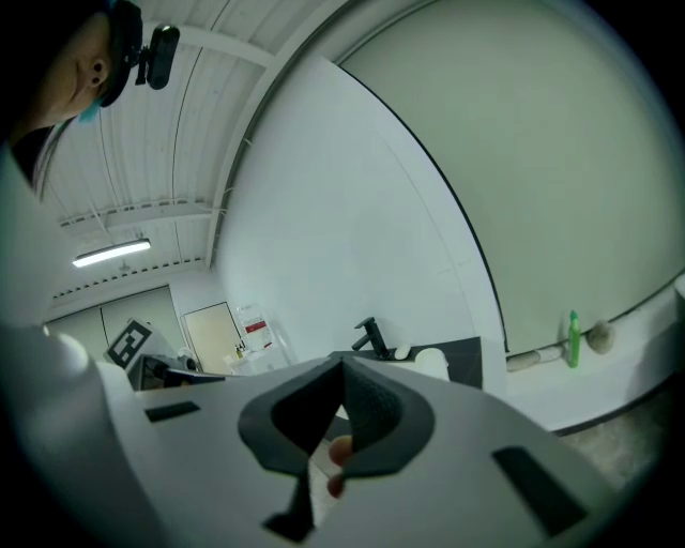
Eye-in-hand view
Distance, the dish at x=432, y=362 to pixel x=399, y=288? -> 11.8 inches
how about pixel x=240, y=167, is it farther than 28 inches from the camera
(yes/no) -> yes
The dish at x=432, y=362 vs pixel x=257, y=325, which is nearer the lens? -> the dish at x=432, y=362
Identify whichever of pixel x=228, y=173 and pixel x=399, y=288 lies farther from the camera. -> pixel x=228, y=173
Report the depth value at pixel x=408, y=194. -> 20.4 inches
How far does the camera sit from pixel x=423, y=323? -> 22.6 inches
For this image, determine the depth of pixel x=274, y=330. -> 57.4 inches
